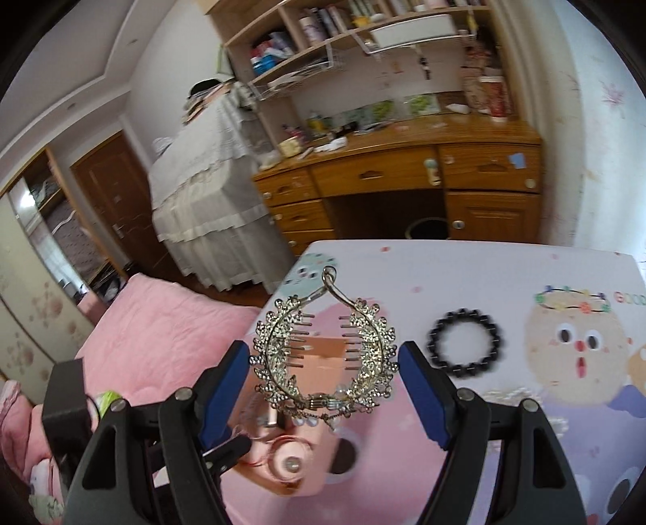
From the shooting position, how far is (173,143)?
4.624 feet

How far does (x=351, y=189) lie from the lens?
0.89 metres

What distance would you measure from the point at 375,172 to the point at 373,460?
2.683 feet

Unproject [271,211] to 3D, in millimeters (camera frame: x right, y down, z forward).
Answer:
(-263, -336, 1193)

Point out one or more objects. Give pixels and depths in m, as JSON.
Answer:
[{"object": "rhinestone hair comb", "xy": [323, 355], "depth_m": 0.305}]

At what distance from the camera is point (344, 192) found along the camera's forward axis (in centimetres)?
91.4

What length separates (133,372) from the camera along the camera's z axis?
0.67 m

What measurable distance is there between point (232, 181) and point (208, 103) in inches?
21.87

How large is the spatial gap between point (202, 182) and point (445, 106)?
4.465 ft

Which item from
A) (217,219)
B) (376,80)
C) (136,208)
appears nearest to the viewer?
(376,80)

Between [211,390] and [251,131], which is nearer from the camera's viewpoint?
[211,390]

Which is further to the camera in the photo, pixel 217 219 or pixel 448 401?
pixel 217 219

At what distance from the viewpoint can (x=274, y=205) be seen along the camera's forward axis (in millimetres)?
1151

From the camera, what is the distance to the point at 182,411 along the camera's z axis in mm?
62

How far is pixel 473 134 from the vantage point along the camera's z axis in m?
0.53

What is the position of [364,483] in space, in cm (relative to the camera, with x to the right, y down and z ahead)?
(3.9, 19.7, 17.5)

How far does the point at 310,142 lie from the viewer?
3.886ft

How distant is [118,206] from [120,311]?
2020 millimetres
